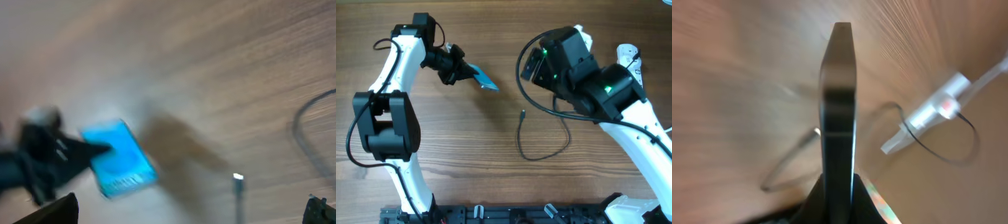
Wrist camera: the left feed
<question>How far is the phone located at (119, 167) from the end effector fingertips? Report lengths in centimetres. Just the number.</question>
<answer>24.3</answer>
